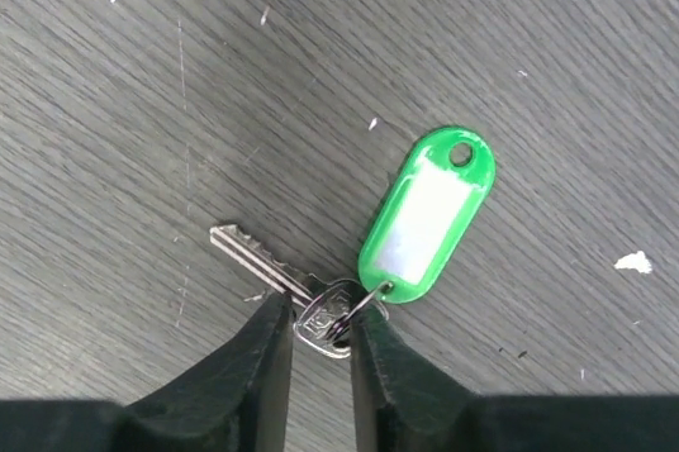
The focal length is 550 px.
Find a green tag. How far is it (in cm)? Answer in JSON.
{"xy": [438, 189], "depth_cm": 13.2}
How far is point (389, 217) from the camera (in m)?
0.136
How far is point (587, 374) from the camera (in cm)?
16.4
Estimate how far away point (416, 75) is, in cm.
12.7
